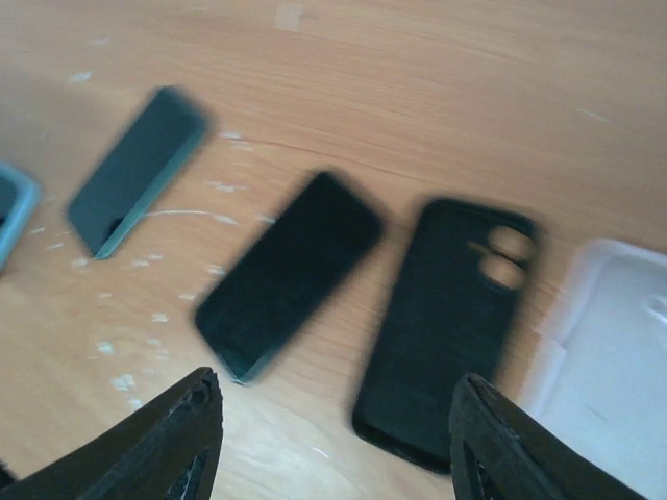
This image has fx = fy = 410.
From the tips of the fingers, how far forward along the approach axis is the phone seen at (327, 228)?
A) 11 cm
B) 26 cm
C) 40 cm
D) 17 cm
D)
aligned with the phone seen at (327, 228) within 3 cm?
A) No
B) Yes
A)
